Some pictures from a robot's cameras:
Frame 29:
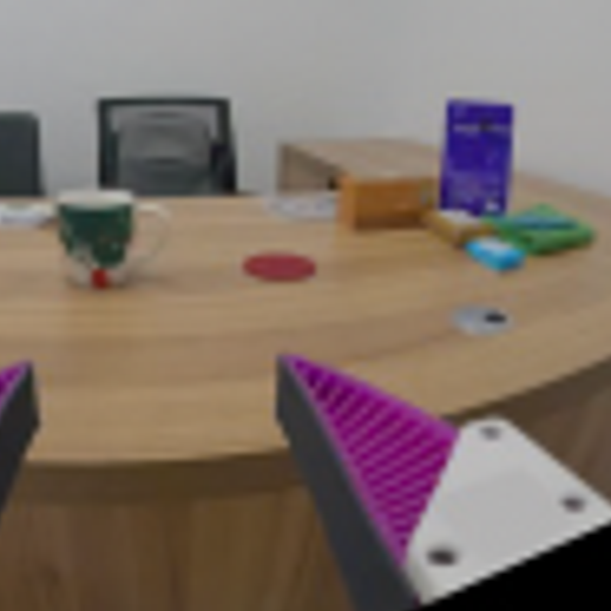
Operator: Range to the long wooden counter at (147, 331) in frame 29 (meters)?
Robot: approx. 0.51 m
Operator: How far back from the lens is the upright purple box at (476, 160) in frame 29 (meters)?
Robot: approx. 0.90 m
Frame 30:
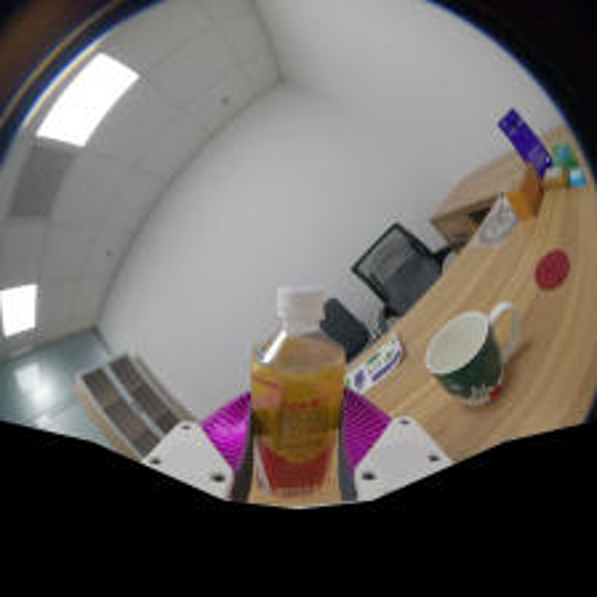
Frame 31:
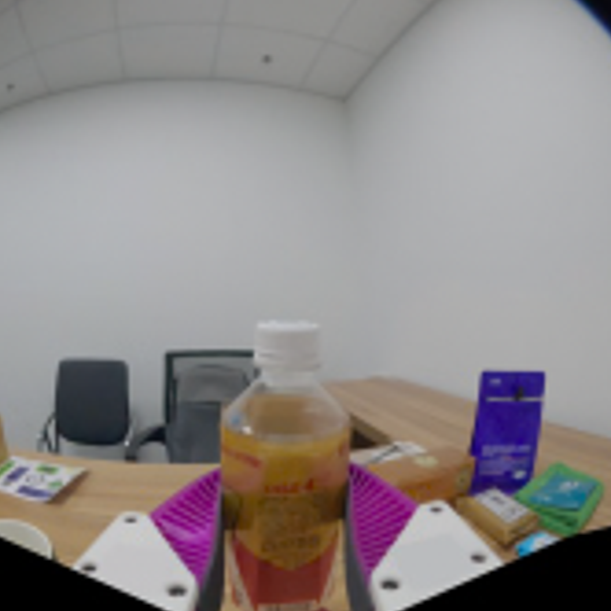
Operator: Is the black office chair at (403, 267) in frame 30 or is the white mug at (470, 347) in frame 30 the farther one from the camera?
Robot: the black office chair
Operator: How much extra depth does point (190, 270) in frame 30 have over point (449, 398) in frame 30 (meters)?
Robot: approx. 1.51 m
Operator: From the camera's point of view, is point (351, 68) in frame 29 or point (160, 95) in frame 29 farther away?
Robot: point (351, 68) in frame 29
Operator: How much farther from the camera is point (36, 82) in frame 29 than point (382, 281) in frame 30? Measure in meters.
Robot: 0.54 m
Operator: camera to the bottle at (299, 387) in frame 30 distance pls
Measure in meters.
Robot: approx. 0.10 m
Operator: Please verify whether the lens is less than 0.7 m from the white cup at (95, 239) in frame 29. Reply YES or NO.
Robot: YES
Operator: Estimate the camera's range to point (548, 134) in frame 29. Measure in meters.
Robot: approx. 1.31 m
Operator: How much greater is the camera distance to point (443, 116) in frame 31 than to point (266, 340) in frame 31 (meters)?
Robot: approx. 0.97 m
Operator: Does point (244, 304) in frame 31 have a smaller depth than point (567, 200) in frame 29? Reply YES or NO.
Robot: NO
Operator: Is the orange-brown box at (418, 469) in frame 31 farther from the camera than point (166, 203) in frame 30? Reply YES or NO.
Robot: NO
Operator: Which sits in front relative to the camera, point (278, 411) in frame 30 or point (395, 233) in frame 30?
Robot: point (278, 411) in frame 30
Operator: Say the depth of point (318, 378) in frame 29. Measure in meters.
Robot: approx. 0.14 m
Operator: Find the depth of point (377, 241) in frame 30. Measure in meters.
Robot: approx. 1.34 m
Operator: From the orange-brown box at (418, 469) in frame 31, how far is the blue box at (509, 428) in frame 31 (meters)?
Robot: approx. 0.17 m
